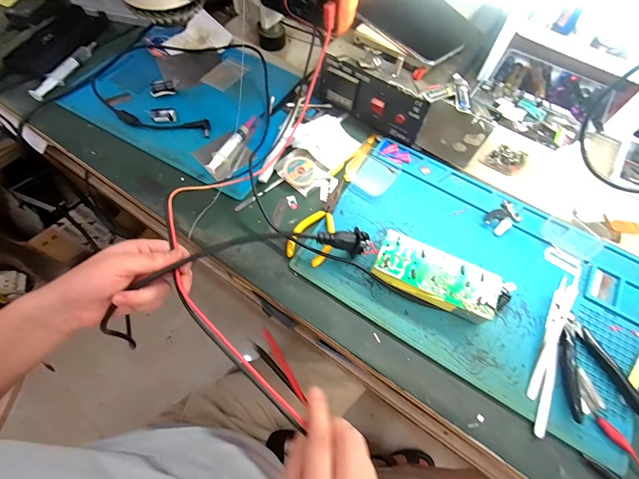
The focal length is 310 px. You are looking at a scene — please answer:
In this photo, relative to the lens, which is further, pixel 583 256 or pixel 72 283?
pixel 583 256

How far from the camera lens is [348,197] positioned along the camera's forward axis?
1.384ft

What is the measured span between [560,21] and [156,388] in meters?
1.294

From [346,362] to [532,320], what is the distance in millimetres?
245

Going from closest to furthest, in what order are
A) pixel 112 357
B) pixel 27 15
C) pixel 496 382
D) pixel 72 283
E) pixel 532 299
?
1. pixel 72 283
2. pixel 496 382
3. pixel 532 299
4. pixel 27 15
5. pixel 112 357

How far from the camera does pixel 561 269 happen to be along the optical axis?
0.380 metres

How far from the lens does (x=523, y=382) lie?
323 millimetres

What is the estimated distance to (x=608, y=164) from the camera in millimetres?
451

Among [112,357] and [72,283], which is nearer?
[72,283]

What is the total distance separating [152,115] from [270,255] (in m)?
0.281

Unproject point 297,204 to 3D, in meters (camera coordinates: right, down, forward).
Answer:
(-0.029, -0.046, 0.415)

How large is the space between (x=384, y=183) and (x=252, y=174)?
17.8 centimetres

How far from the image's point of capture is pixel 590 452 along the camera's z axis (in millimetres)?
295

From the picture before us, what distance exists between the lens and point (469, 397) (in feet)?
1.044

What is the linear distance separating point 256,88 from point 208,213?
234 millimetres

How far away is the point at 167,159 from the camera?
0.437m

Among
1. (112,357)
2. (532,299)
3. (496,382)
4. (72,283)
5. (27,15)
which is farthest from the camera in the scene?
(112,357)

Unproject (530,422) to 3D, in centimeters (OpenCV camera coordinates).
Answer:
(20.6, 17.9, 30.6)

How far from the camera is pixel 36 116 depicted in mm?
460

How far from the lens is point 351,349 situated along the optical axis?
33.6 cm

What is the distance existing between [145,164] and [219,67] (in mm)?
214

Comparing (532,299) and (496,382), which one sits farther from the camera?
(532,299)

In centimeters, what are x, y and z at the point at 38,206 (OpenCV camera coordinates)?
(-90.4, -10.8, 100.8)
